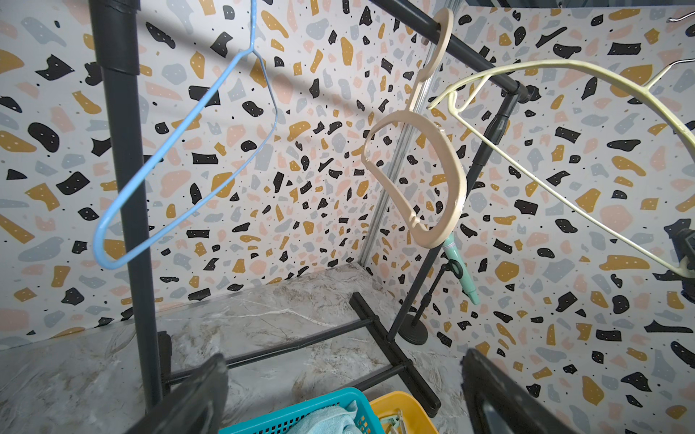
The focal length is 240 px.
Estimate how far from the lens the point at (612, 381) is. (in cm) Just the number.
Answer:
59.7
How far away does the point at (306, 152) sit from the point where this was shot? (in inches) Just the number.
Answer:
27.9
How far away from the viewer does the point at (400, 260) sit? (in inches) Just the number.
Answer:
39.7
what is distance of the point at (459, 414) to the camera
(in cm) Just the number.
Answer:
62.9
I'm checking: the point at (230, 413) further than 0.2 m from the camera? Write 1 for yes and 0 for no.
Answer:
1
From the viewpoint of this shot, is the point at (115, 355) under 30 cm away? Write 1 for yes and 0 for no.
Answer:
0
